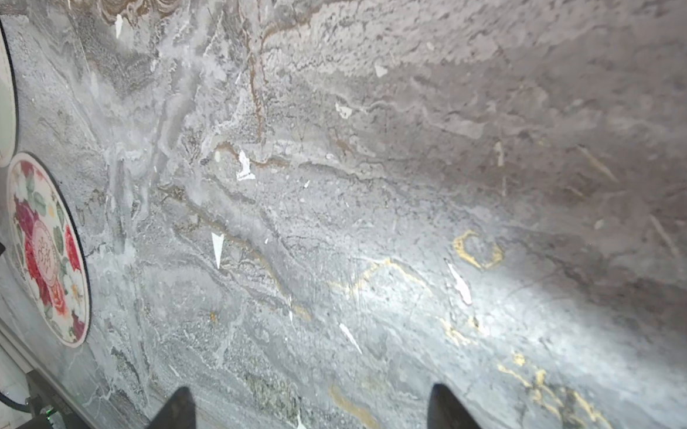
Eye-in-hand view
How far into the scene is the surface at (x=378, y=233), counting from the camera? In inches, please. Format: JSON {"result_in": 5.8}
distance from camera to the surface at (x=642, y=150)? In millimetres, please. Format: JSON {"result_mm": 99}
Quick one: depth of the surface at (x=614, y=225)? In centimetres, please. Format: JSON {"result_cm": 10.7}
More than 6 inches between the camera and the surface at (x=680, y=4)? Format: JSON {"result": false}
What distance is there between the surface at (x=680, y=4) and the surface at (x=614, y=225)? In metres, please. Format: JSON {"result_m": 0.049}
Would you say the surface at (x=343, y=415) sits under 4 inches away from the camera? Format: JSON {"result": false}
